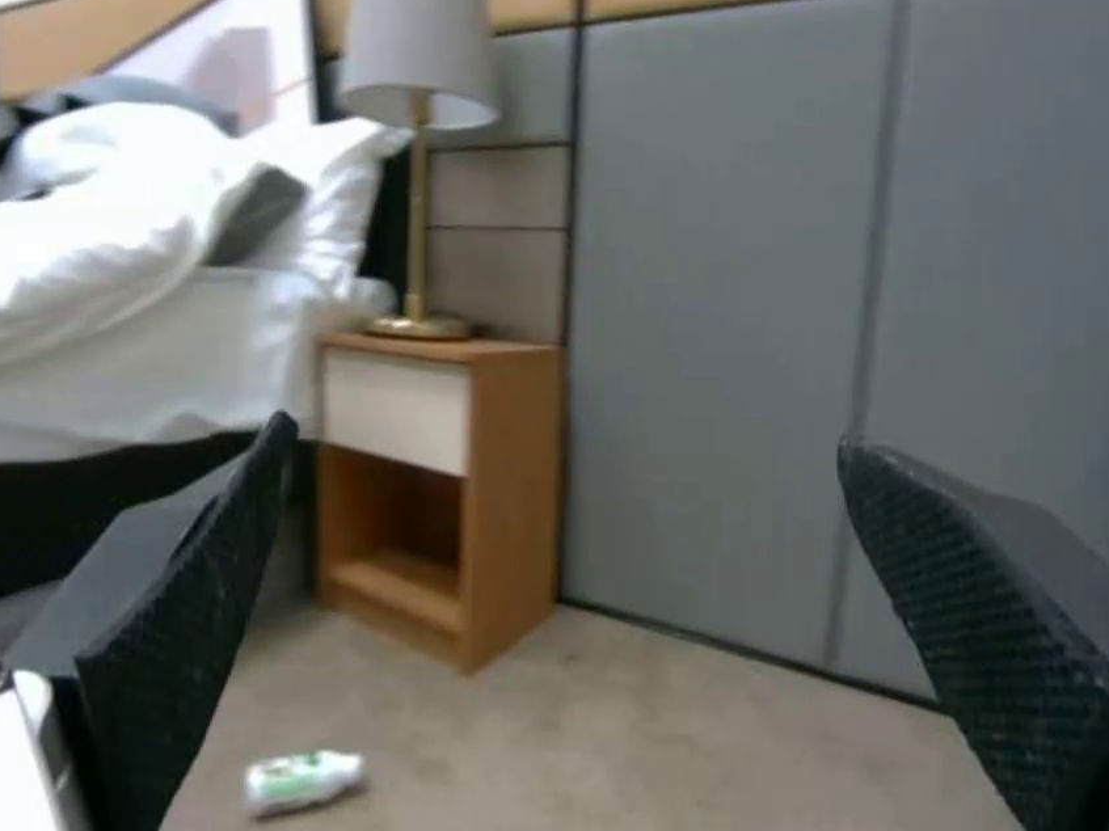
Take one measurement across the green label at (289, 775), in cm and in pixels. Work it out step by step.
Actual span ≈ 6.5 cm
Edges: (260, 780), (316, 772)
Span in the image = √((316 − 260)² + (780 − 772)²) = 57 px
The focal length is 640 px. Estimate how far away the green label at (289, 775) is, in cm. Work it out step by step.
Distance from the camera = focal length × actual span ÷ span in the image = 640 × 6.5 ÷ 57 = 73.0 cm
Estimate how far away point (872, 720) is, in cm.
105.0
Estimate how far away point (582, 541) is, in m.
1.353
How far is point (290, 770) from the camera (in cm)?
78.8
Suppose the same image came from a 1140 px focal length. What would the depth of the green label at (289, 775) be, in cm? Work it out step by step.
Distance from the camera = focal length × actual span ÷ span in the image = 1140 × 6.5 ÷ 57 = 130.0 cm
